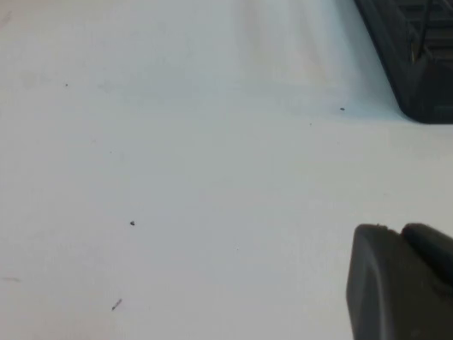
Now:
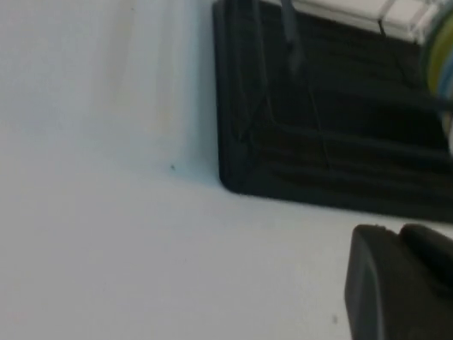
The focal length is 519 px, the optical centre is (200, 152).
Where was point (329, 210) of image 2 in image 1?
out of view
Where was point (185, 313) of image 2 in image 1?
[367, 208]
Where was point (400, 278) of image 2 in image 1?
on the gripper
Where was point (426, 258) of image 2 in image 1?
on the gripper
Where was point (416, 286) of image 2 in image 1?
on the gripper
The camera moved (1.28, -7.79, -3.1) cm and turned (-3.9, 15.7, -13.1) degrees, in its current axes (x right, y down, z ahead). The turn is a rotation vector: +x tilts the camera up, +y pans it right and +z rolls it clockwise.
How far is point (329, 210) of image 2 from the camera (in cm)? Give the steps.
In image 1: out of view, so can't triangulate
Depth by eye ≈ 40.4 cm
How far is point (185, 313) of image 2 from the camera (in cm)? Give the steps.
In image 1: (367, 208)
Lens distortion: small
With the camera's turn undone = (367, 208) rotated by (3.9, -15.7, 13.1) degrees = (208, 190)
Parallax in y = 190 - 313 = -123 px
Pixels from centre = 190 - 152 = 38 px
Depth = (focal length · move down - pixels from centre · move ahead) / parallax = (519 · (-7.79) - 38 · (-3.1)) / (-123) = (-4043.01 - (-117.8)) / (-123) = -3925.21 / (-123) = 31.9 cm
